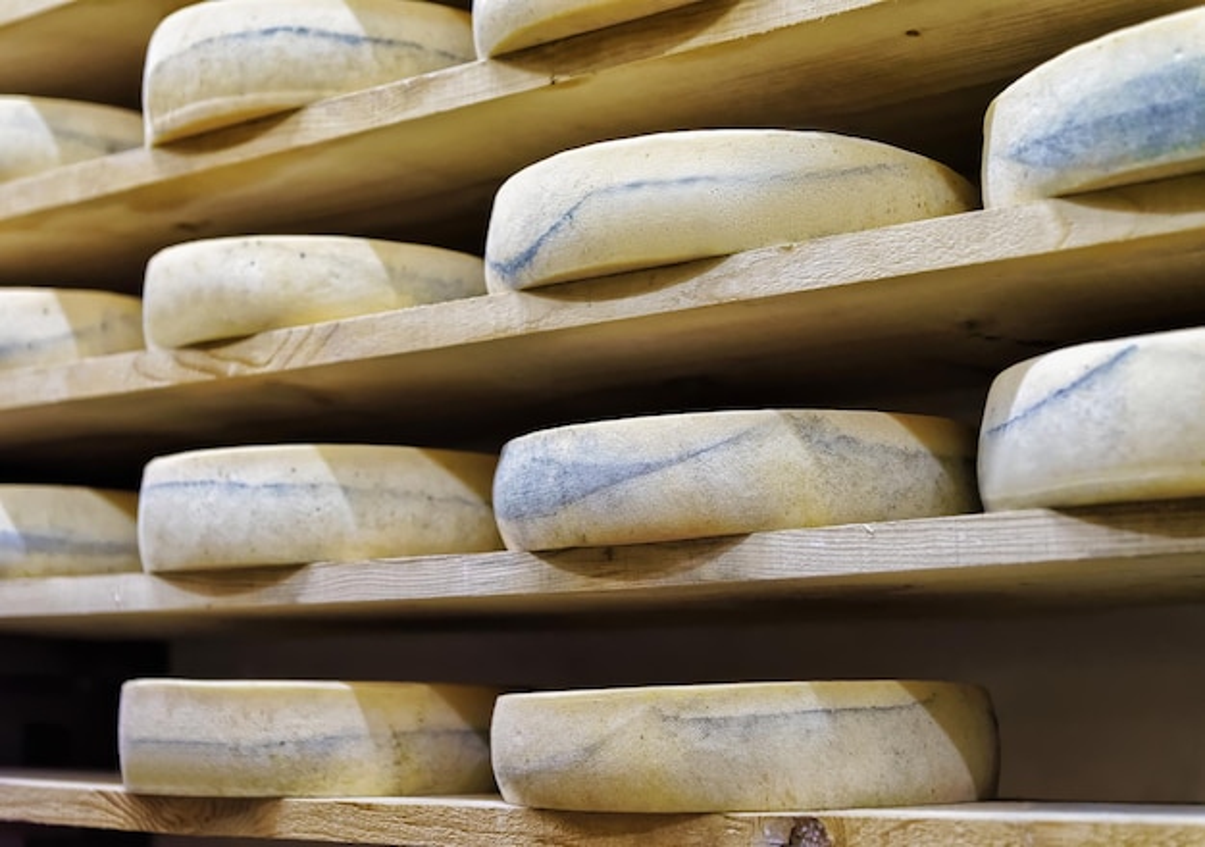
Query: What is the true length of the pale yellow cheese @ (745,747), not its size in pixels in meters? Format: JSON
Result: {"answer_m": 0.35}
